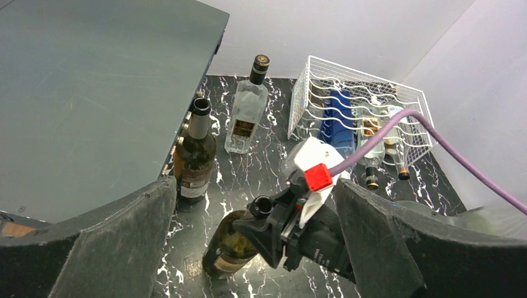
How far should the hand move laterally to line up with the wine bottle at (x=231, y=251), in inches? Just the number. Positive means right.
-1.4

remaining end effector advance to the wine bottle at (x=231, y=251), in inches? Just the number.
2.0

